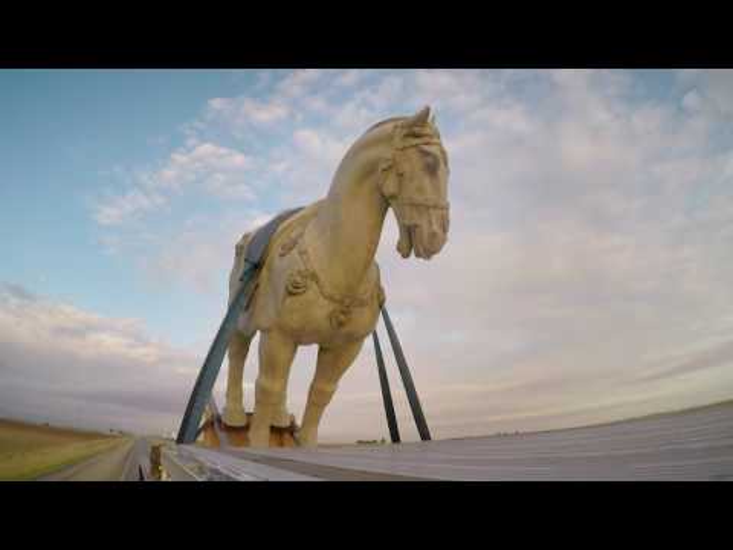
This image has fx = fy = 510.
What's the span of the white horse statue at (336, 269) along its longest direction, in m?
around 2.500 meters
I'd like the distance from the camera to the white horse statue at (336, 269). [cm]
around 342.4 centimeters
